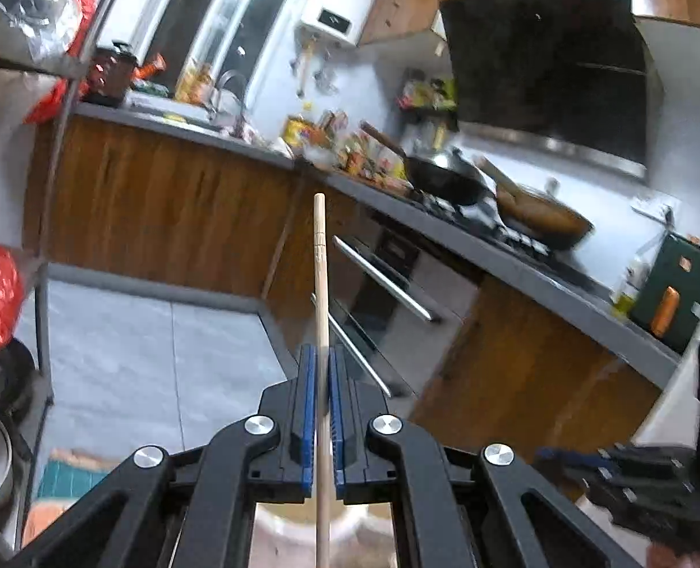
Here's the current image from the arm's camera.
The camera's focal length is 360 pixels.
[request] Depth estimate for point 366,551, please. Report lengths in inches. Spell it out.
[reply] Eight inches.
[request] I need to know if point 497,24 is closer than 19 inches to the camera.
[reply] No.
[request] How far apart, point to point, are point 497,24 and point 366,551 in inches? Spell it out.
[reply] Fifty-eight inches.
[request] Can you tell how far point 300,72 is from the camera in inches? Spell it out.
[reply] Sixty-nine inches.
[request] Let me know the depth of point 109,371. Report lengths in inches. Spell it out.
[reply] Thirty-eight inches.
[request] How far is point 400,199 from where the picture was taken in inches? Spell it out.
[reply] Forty inches.
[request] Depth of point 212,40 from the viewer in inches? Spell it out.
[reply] Sixty-two inches.
